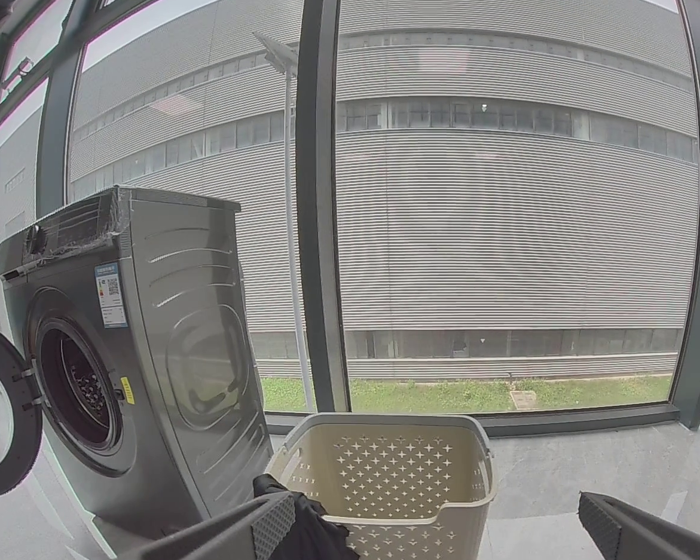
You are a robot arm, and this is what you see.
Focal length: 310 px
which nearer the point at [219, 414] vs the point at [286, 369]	The point at [219, 414]
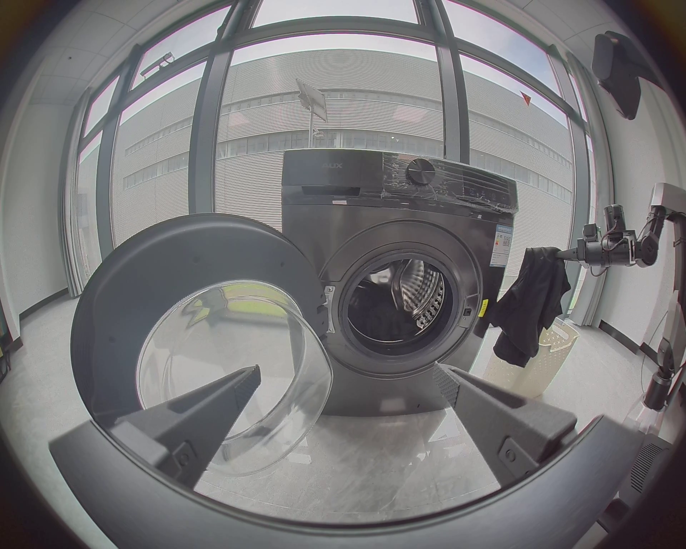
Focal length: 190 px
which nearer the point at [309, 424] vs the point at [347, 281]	The point at [309, 424]
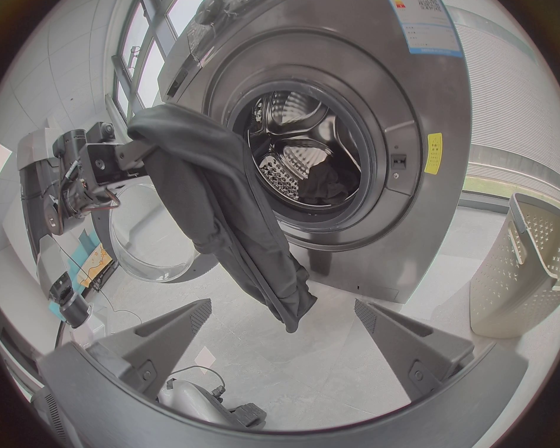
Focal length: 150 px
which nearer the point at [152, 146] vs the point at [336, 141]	The point at [152, 146]
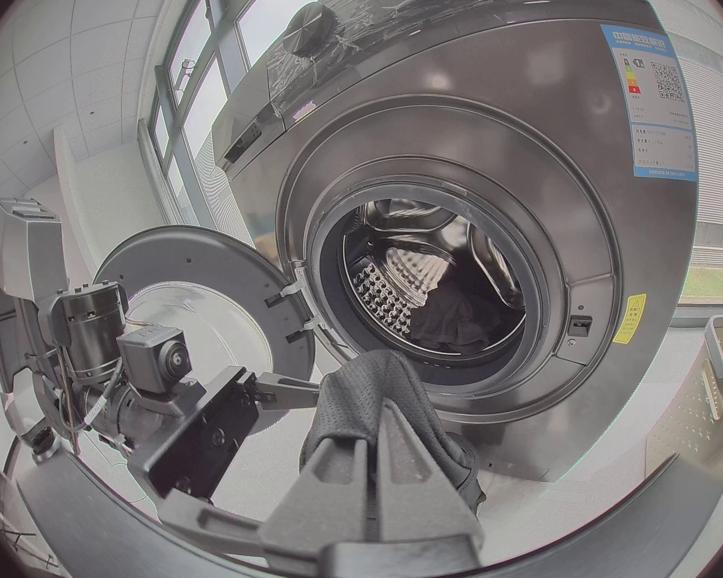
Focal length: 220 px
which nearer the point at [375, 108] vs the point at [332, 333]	The point at [375, 108]
